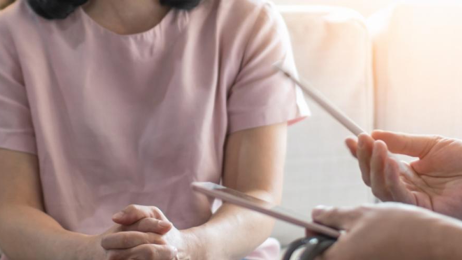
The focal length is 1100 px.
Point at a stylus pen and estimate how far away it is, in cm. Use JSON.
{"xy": [338, 114], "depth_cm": 114.6}
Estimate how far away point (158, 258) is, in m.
1.16
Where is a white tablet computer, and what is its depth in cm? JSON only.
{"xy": [261, 207], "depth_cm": 98.2}
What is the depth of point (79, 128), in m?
1.35
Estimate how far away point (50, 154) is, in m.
1.33
